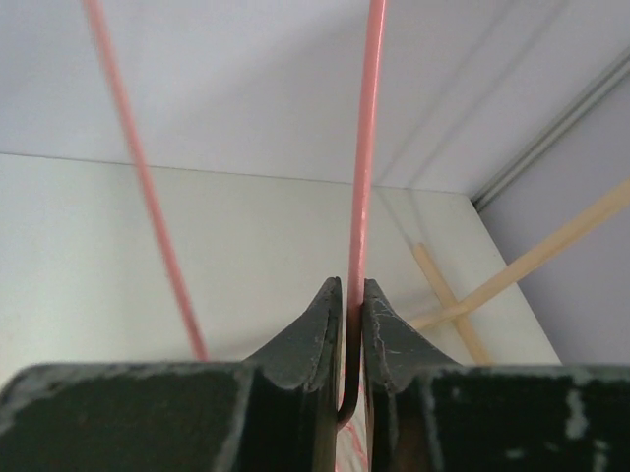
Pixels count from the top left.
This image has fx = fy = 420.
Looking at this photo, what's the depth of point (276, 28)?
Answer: 47.7 cm
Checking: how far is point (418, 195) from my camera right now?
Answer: 84.3 cm
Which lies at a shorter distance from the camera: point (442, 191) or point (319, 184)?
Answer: Point (319, 184)
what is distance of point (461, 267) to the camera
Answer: 77.3 cm
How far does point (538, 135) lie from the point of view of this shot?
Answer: 79.8 cm
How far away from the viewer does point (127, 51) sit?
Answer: 46.1 cm
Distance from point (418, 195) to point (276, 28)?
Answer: 46.9 cm
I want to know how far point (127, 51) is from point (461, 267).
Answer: 61.9 cm
